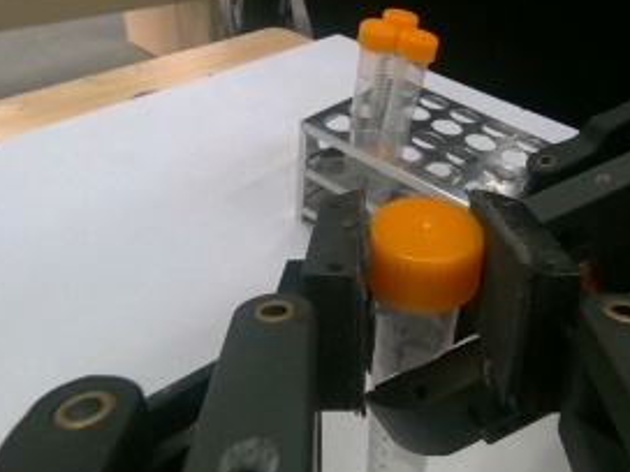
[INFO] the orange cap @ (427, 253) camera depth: 0.088m
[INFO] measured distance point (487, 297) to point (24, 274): 0.275m
